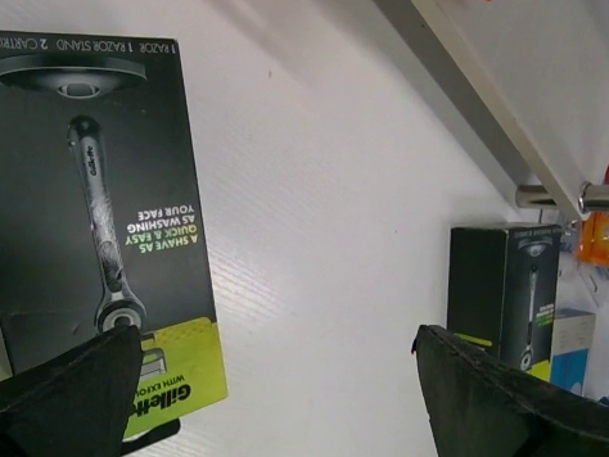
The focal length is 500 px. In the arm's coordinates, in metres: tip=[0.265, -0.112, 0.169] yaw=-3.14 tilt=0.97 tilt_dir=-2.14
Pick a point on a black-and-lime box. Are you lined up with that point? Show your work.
Black-and-lime box: at (70, 125)
Where the gripper would land if lowered straight down: (145, 294)
Gap right in the picture ~ -0.029 m
Gap up in the picture ~ 0.072 m
Picture right, in the arm's axes = (cos(yaw), sin(yaw)) = (cos(-3.14), sin(-3.14)) = (-1.000, -0.002)
Picture up, in the arm's axes = (-sin(yaw), cos(yaw)) = (0.002, -1.000)
Move = gap right * picture right + gap up * picture up = -0.029 * (-1.000, -0.002) + 0.072 * (0.002, -1.000) = (0.029, -0.072) m
New position = tip + move = (0.265, -0.112) + (0.029, -0.072) = (0.294, -0.184) m
Distance to move = sqrt(0.029**2 + (-0.072)**2) = 0.078 m
Lined up (within 0.02 m)? 0.078 >= 0.02, so no
